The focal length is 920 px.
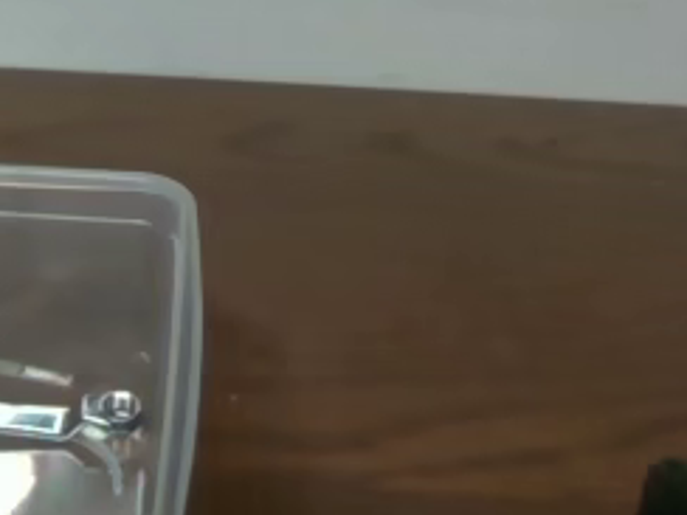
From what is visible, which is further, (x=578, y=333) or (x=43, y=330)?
(x=578, y=333)

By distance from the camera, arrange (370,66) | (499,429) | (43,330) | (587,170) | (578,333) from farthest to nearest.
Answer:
1. (370,66)
2. (587,170)
3. (578,333)
4. (499,429)
5. (43,330)

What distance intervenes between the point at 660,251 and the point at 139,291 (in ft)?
0.94

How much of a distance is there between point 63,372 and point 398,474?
5.10 inches

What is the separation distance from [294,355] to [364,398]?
0.04m

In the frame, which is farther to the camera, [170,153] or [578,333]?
[170,153]

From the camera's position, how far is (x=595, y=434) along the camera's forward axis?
370 millimetres

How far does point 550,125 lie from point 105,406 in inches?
14.55

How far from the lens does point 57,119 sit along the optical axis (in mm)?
529

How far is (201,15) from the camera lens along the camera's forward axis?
0.57 m

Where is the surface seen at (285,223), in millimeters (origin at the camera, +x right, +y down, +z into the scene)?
(-31, -17, 465)

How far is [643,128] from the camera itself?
0.61 metres

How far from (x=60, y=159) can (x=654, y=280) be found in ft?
1.02

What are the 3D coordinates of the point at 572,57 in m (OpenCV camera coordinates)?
(0.145, -0.130, 0.616)

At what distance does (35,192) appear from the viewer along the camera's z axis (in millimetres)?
279

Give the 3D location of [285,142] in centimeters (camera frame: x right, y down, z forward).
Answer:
(-3.6, -6.9, 54.1)

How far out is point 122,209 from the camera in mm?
284

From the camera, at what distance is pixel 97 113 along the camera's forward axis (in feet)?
1.77

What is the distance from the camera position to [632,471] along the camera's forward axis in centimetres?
35.5

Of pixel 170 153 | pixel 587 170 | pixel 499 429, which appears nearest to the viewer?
pixel 499 429

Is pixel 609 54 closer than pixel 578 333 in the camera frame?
No

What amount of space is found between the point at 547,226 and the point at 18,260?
0.29 meters

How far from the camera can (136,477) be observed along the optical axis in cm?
31.5
